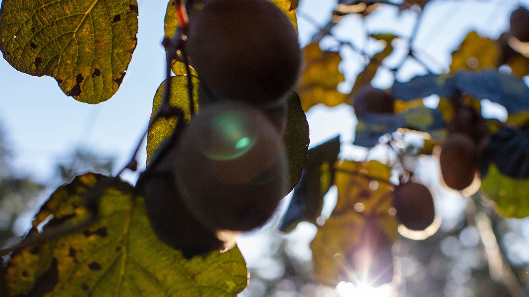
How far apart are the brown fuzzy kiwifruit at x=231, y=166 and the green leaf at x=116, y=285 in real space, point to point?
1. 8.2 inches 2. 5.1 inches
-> 2
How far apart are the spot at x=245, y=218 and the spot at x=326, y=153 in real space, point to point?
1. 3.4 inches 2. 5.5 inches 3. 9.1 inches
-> 3
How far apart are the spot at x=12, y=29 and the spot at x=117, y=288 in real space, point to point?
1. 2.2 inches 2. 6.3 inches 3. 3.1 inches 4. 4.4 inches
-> 2
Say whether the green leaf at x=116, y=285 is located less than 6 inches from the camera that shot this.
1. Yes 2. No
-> 2
